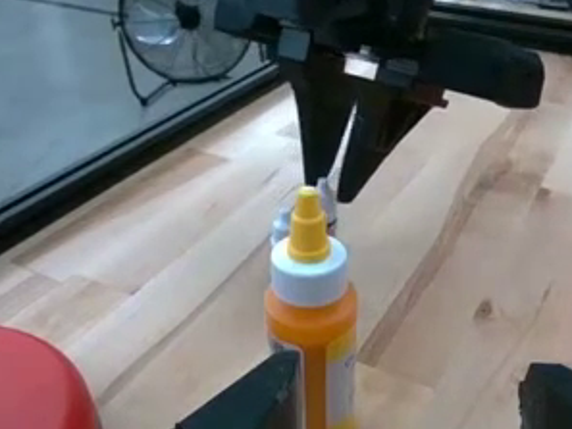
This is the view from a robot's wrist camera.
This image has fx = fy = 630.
[INFO] 3D dist pixel column 270, row 389 to the orange-topped bottle at pixel column 312, row 337: 14.0 cm
[INFO] pixel column 430, row 152 camera depth: 52.1 cm
[INFO] Distance (pixel column 324, row 91, pixel column 430, row 152): 19.9 cm
[INFO] the orange-topped bottle at pixel column 312, row 337 depth from viewpoint: 22.7 cm
[INFO] distance camera to pixel column 494, row 353: 31.9 cm
[INFO] farther from viewpoint pixel column 222, row 362 vs pixel column 270, row 389: pixel column 222, row 362
